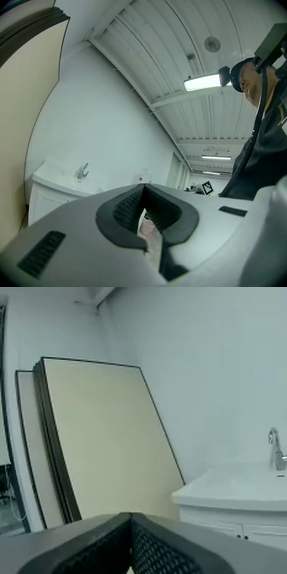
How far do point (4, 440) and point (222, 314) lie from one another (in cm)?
198.2

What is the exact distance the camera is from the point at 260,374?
1.061 metres

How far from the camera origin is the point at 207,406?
1.343 metres

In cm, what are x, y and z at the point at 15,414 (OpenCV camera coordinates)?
(-96.8, -11.7, 123.5)

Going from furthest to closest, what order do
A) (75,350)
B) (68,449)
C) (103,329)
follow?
(103,329), (75,350), (68,449)

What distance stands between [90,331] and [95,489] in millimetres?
1684

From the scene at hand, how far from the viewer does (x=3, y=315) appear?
4.535 ft

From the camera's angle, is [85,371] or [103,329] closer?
[85,371]

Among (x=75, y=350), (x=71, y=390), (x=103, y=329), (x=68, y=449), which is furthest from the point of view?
(x=103, y=329)

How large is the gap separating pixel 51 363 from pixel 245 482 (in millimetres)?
1415

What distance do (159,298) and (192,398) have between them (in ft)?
3.191

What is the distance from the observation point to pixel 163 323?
1.489 m

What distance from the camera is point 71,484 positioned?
966mm

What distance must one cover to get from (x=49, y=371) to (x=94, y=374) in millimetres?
336

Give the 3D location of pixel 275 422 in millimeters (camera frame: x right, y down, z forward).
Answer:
(826, -41, 1038)

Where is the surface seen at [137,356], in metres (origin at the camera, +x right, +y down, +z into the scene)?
(-0.057, -0.722, 1.740)

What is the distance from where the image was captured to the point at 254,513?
2.435 ft

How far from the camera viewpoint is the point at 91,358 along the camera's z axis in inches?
71.09

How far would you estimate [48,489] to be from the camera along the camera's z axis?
1.200 m

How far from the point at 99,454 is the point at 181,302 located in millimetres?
1358

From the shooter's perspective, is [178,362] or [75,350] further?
[75,350]

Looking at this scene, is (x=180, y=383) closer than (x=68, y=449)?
No

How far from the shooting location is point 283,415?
3.272 feet
